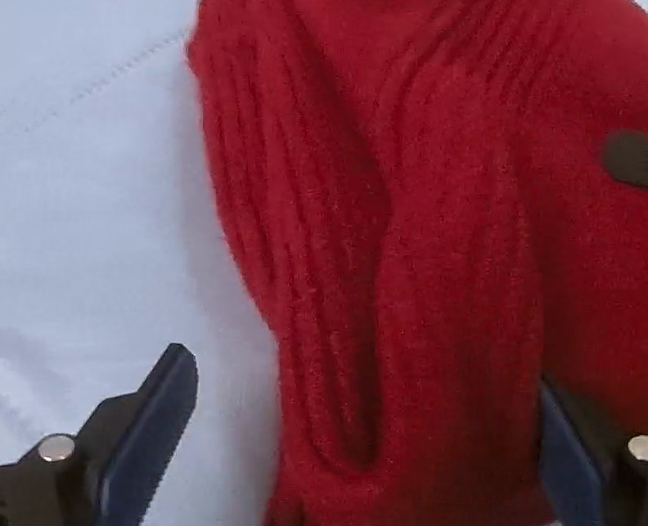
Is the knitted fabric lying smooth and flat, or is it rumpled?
Rumpled, with folds

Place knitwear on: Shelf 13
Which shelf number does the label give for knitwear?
Shelf 13

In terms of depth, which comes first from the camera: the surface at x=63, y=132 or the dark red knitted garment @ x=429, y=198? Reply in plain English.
Looks like the dark red knitted garment @ x=429, y=198.

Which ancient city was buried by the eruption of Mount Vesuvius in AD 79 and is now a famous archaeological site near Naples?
The city was Pompeii.

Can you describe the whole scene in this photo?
A red knitted item with ribbed sections lies on a pale, bluish-white fabric surface. Two dark gripper jaws with blue inner pads reach in from the bottom corners, and part of a small dark object shows at the right edge.

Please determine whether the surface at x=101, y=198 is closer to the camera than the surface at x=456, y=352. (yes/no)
no

